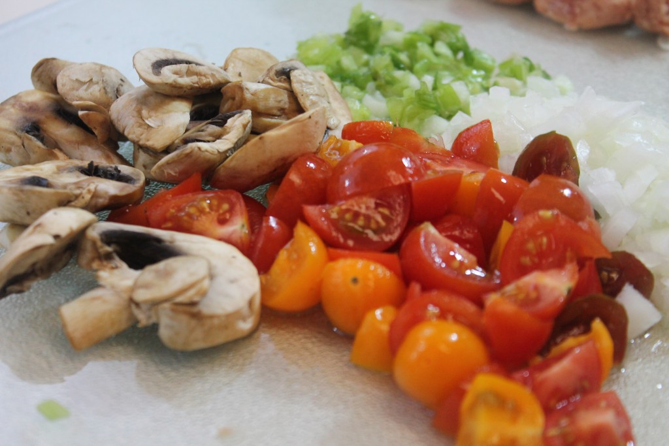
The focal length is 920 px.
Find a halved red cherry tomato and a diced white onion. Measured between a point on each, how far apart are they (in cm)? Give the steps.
Halved red cherry tomato: at (546, 245), depth ≈ 24.1 cm
Diced white onion: at (637, 311), depth ≈ 24.7 cm
Offset in the image plane ≈ 3.1 cm
Depth offset = 24.7 − 24.1 = 0.6 cm
Distance = √(offset in the image plane² + depth offset²) = √(3.1² + 0.6²) = 3.2 cm
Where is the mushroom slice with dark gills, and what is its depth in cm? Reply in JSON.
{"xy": [166, 286], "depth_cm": 22.9}
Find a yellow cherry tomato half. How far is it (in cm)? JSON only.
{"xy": [437, 360], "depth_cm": 22.1}
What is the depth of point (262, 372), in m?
0.243
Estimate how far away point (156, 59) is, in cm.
29.7
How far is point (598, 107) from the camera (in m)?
0.310
